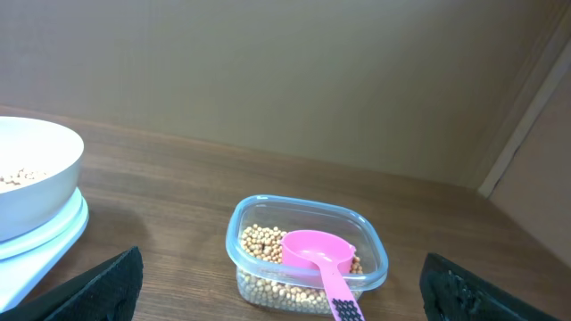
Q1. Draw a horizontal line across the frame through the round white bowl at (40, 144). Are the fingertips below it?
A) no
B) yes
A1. B

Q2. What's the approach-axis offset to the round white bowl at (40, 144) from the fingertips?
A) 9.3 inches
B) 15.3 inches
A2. A

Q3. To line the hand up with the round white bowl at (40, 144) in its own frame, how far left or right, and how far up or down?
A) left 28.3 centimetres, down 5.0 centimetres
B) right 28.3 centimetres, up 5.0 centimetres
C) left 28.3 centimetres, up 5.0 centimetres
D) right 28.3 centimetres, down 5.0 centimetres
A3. A

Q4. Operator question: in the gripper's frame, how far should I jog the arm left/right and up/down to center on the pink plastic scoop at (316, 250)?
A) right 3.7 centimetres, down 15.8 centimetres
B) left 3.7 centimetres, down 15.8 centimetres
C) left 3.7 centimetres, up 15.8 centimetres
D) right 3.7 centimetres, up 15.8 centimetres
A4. A

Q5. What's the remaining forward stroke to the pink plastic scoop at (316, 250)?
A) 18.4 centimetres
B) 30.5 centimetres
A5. A

